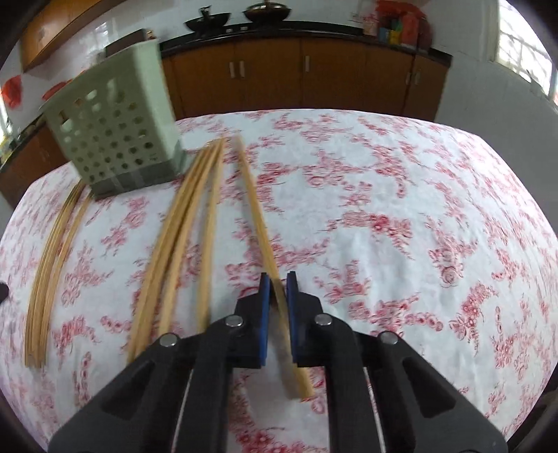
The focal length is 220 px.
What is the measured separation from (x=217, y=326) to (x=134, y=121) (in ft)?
0.58

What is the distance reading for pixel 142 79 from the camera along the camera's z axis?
0.366 ft

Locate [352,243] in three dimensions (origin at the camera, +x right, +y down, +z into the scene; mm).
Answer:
(52, 12, 145)

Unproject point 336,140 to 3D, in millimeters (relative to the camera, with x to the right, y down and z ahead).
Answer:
(69, -105, 236)

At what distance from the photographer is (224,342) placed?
0.07 metres

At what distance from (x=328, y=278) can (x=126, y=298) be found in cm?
14.3

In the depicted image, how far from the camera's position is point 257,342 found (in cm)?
7.1

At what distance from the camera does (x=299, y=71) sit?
40.06 inches

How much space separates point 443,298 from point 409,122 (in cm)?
32.1

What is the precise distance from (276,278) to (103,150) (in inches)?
7.91

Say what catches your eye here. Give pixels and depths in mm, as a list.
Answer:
- pale green perforated holder [115,129]: 136 mm

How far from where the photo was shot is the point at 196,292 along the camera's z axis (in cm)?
12.5

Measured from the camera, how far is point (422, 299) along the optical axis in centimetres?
11.5

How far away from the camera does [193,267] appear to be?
0.14m

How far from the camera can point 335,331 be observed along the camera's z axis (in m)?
0.07

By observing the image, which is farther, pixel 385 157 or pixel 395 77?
pixel 395 77

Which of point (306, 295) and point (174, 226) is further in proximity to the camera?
point (174, 226)

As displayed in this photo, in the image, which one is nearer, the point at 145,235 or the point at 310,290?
the point at 310,290
